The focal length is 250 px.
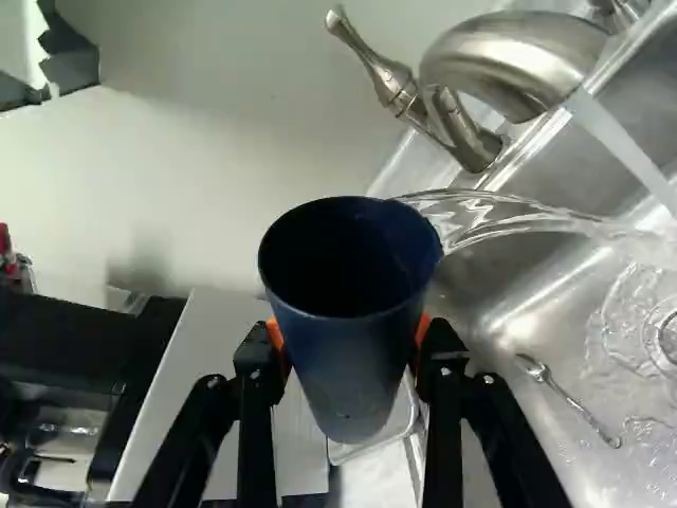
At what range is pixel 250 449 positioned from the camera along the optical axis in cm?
9.2

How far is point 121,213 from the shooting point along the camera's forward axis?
0.474m

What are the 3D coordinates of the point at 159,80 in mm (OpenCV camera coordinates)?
(-264, -258, 348)

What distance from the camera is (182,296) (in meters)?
0.639

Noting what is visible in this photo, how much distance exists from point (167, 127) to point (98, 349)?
367mm

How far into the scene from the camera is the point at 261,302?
1.887 ft

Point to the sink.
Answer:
(497, 365)

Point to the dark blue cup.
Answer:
(354,376)

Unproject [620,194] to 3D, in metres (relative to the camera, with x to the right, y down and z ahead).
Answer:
(0.378, -0.098, 0.341)

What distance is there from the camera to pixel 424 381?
0.423 ft

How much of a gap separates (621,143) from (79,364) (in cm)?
65.3

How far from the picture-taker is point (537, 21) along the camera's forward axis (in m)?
0.118

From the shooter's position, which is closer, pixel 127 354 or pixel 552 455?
pixel 552 455

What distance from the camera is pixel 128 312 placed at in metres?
0.466

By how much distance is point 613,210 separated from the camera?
35.6 centimetres

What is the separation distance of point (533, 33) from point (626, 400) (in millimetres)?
443

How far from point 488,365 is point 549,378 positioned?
8.7 cm

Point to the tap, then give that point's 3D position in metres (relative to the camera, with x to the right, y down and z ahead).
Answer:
[508, 58], at (0.083, -0.106, 0.127)

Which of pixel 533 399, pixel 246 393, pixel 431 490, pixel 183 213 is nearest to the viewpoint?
pixel 431 490

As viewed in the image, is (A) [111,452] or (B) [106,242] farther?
(B) [106,242]
